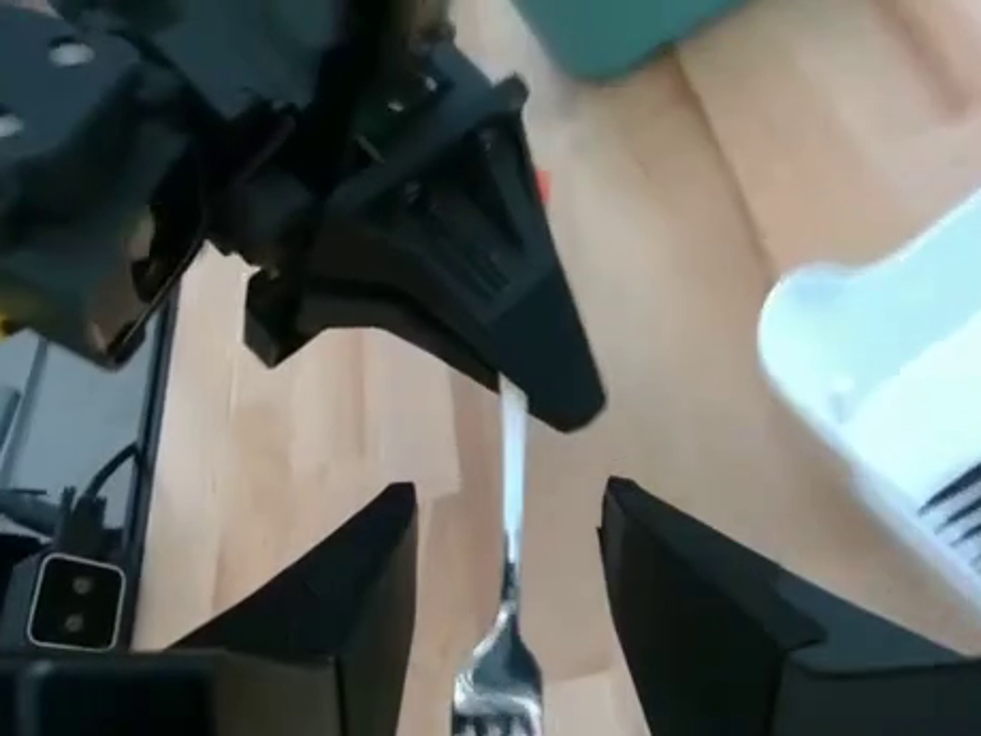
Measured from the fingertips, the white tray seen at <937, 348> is 7 in away.
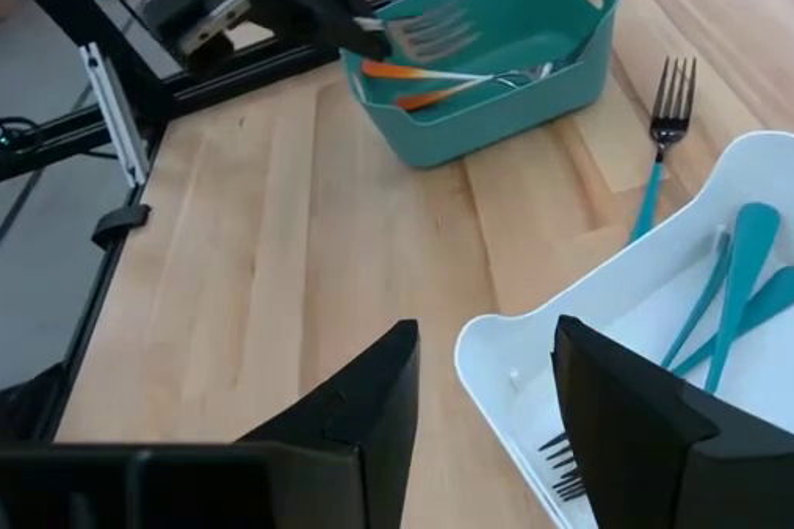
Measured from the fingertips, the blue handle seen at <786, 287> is 9 in away.
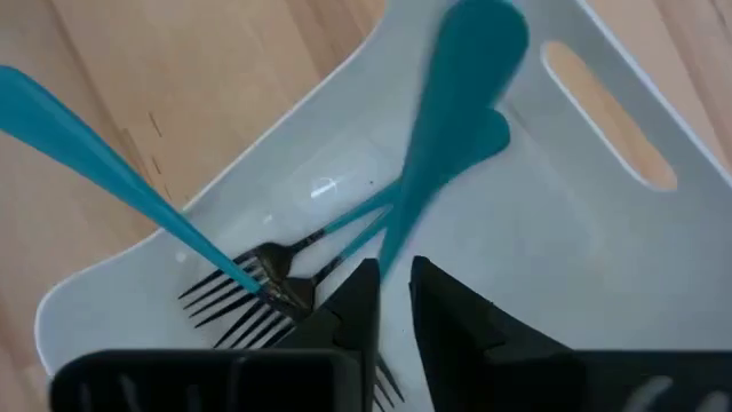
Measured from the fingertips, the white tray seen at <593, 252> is 5 in away.
